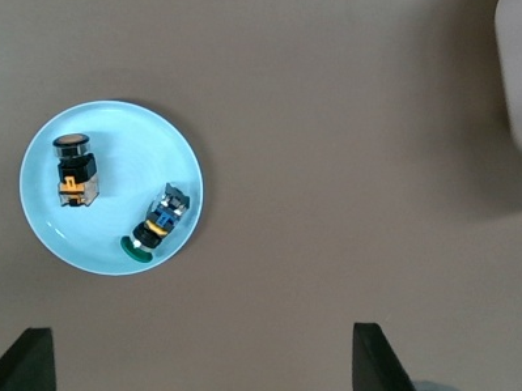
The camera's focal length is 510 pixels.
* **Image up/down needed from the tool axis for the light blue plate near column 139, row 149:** up
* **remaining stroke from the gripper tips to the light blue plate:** 36.3 centimetres
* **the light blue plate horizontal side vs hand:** left
